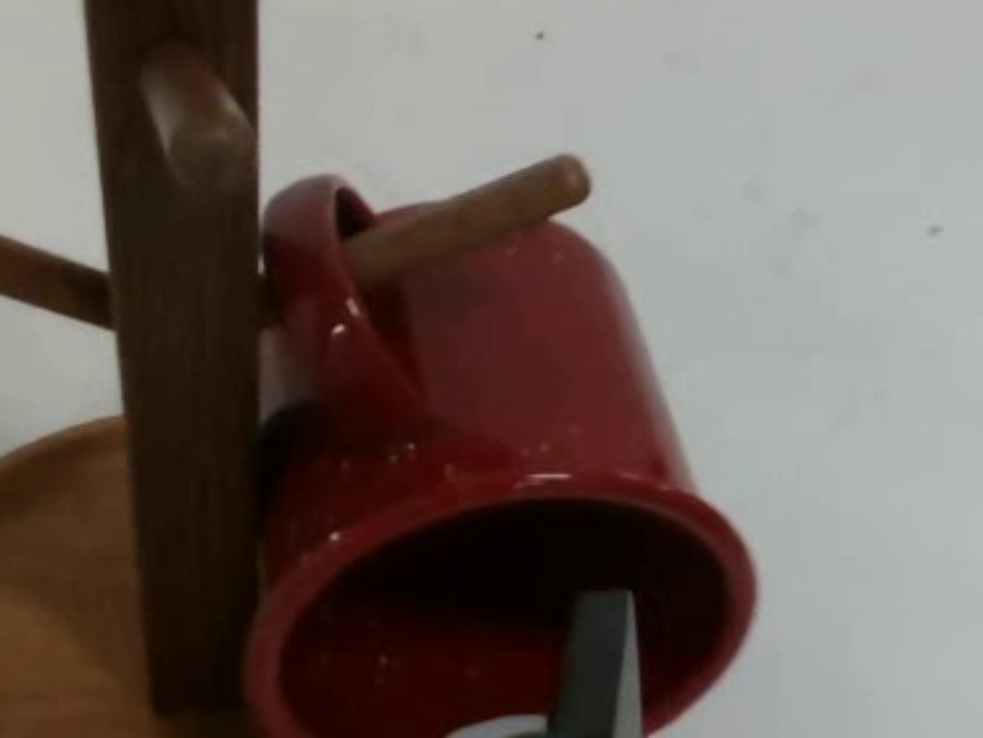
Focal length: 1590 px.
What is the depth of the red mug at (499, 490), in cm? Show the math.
Actual size ≈ 8.4 cm
Edges: (261, 478), (706, 502)
Size in pixels = sqrt((706 - 261)^2 + (502 - 478)^2) = 446 px
Depth = focal length * actual size / size in pixels = 1590 * 8.4 / 446 = 29.9 cm
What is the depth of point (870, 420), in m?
0.476
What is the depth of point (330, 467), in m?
0.284
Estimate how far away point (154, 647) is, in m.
0.335
